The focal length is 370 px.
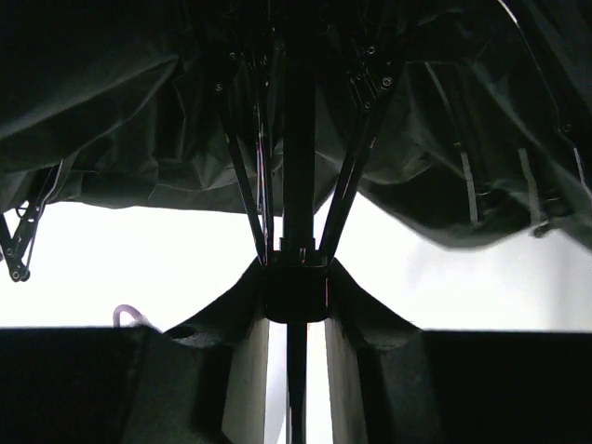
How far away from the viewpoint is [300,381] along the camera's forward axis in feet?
0.39

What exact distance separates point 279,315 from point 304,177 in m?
0.05

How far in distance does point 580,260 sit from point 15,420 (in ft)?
1.47

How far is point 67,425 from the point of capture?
35mm

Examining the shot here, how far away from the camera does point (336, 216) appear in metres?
0.12

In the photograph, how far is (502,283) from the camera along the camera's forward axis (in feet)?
1.40

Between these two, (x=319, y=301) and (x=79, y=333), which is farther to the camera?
(x=319, y=301)

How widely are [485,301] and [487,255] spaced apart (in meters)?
0.06

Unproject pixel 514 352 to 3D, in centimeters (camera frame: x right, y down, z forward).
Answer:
(2.2, 1.3, 3.6)

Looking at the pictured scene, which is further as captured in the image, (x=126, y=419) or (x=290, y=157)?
(x=290, y=157)

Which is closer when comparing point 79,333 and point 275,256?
point 79,333

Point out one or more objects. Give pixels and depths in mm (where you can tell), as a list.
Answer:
- ribs (357, 157)
- thin shaft (298, 167): 120 mm

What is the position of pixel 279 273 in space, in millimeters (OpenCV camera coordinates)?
(-5, 17, 121)

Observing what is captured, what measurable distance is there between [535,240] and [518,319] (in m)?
0.09

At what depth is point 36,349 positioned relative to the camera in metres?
0.04

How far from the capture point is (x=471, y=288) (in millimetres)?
467

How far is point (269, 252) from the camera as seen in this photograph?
123mm

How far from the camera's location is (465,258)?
0.50m
